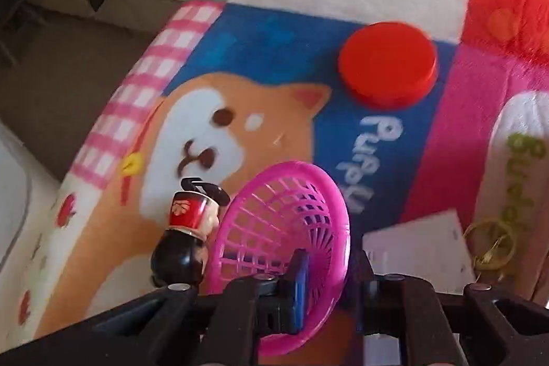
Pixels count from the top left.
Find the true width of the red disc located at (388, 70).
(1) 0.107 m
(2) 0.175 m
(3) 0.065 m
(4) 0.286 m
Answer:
3
